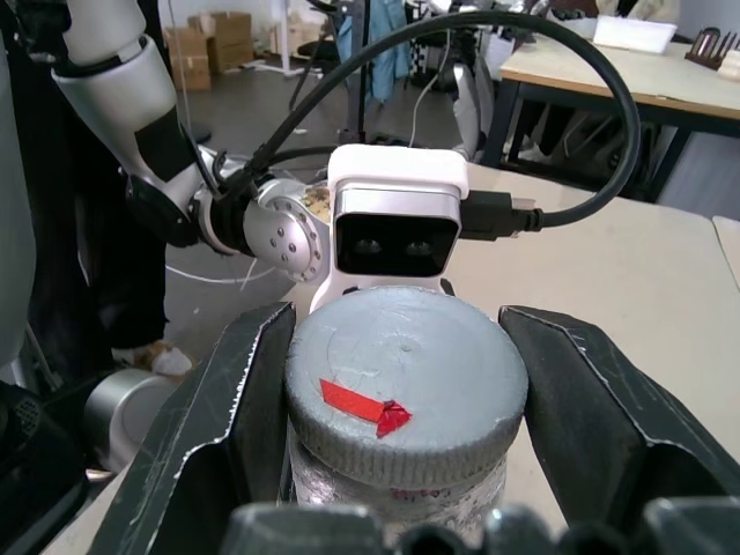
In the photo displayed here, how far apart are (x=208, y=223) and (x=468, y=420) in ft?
0.953

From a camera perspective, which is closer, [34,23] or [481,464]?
[481,464]

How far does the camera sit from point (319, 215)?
27.8 centimetres

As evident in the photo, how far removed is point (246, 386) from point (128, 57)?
0.909ft

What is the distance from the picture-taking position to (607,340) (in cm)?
7.3

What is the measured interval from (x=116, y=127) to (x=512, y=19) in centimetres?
24.1

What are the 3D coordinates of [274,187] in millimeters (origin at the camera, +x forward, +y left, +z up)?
(292, 54, 55)

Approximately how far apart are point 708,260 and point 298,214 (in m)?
0.521

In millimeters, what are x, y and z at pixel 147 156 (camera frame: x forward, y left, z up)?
(307, 143, 79)

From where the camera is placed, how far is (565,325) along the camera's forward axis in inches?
3.10

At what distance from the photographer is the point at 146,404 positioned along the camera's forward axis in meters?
0.417

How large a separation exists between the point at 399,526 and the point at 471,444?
22 millimetres

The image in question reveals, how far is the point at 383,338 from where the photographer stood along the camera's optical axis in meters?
0.092

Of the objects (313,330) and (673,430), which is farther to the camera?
(313,330)

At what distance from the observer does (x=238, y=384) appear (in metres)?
0.065

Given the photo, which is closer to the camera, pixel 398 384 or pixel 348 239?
pixel 398 384

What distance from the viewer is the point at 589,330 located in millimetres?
76

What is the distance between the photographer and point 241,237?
0.321 meters

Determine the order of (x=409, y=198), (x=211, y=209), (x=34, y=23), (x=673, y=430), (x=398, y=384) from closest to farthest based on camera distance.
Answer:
(x=673, y=430), (x=398, y=384), (x=409, y=198), (x=34, y=23), (x=211, y=209)

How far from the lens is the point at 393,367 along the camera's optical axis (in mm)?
85

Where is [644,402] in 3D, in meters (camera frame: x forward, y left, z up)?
(0.062, -0.039, -0.018)

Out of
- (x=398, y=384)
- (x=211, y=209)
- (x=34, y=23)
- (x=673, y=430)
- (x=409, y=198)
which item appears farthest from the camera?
(x=211, y=209)

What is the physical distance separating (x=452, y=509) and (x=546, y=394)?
0.026m
